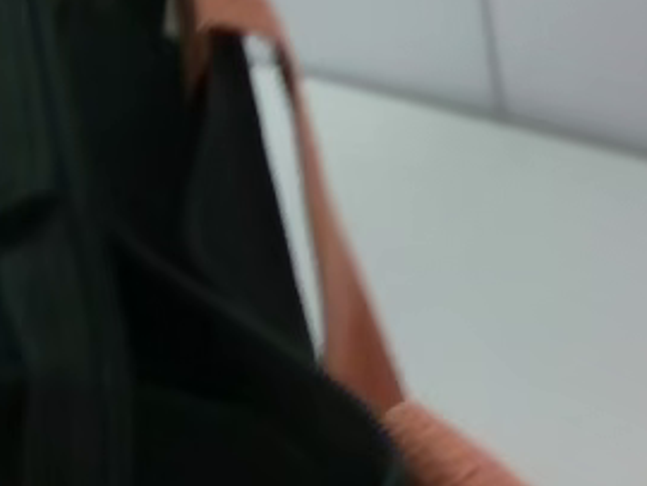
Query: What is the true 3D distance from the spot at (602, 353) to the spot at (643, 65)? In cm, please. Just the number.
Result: 19.6
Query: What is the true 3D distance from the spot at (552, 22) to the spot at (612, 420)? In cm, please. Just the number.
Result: 27.5
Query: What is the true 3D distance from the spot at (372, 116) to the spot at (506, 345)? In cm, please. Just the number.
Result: 26.7
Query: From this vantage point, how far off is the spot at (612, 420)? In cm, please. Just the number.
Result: 53.4
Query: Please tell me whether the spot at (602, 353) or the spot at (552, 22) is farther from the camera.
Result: spot at (552, 22)
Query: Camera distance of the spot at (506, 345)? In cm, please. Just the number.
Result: 58.9
